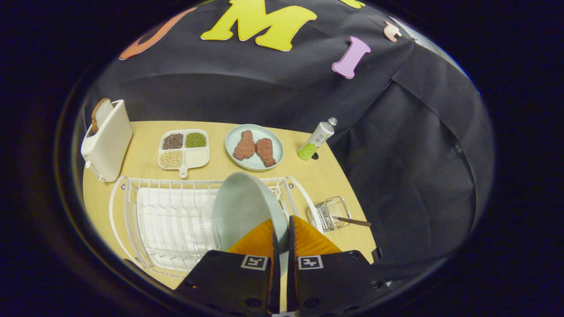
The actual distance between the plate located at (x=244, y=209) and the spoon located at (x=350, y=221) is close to 28 centimetres.
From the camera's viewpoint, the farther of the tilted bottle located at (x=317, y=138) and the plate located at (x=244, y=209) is the tilted bottle.
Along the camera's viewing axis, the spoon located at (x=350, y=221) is 31 centimetres out.
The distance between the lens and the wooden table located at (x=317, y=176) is 52 centimetres.
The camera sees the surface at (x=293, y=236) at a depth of 10 centimetres.
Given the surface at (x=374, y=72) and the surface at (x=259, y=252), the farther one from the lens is the surface at (x=374, y=72).
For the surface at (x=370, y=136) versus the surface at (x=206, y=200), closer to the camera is the surface at (x=206, y=200).
